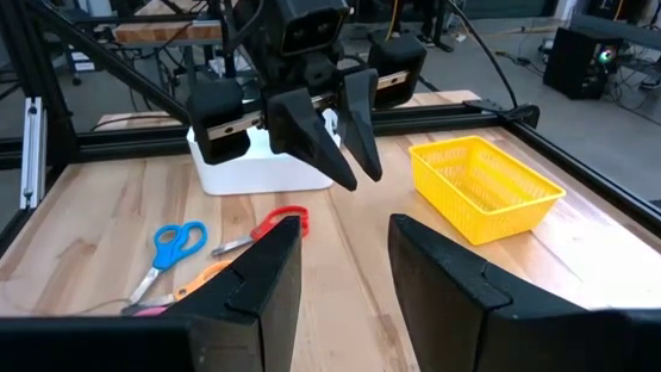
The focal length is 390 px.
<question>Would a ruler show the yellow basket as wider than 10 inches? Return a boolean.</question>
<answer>False</answer>
